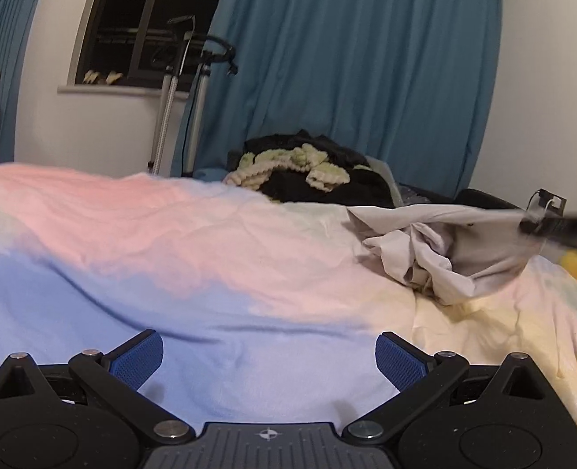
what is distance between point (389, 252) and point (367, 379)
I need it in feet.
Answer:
0.7 feet.
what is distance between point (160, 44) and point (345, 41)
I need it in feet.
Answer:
3.1 feet.
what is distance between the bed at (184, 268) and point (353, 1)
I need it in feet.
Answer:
5.6 feet.
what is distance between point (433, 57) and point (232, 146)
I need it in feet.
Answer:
4.1 feet.
